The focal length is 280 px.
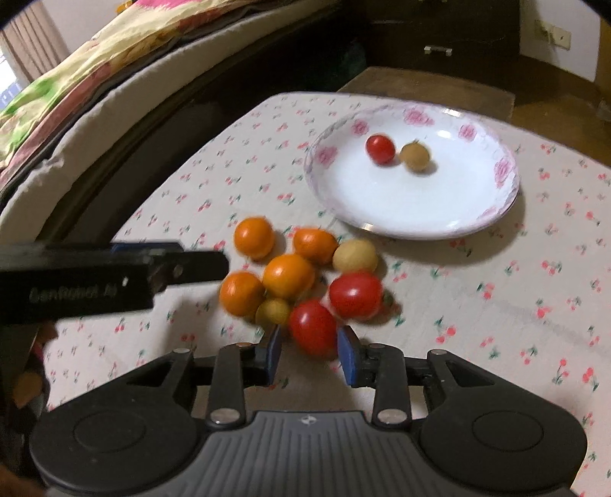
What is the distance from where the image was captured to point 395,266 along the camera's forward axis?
20.1cm

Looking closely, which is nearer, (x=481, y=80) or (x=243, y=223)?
(x=243, y=223)

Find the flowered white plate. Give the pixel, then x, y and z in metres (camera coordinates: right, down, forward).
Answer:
[504,172], at (0.165, -0.078, 0.188)

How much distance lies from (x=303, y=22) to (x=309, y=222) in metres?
0.65

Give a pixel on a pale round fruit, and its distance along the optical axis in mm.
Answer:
(355,255), 190 mm

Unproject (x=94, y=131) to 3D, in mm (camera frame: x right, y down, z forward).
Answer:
(-284, -178, 267)

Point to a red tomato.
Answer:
(313, 327)

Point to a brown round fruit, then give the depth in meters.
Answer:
[414, 156], 0.226 meters

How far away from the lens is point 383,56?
78.7cm

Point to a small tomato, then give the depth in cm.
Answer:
(380,148), 23.9 cm

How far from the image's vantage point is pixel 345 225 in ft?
0.76

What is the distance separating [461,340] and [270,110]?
402 mm

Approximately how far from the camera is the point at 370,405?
156 mm

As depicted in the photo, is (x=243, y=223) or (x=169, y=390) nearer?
(x=169, y=390)

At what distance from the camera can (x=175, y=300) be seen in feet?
0.78

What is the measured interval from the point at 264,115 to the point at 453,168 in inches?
11.44

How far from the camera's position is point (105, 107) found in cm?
26.7

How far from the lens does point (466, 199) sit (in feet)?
0.68

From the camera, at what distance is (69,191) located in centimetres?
26.8

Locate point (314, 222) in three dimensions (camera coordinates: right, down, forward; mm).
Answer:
(5, -37, 242)

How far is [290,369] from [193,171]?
0.948ft

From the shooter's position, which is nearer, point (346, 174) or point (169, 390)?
point (169, 390)
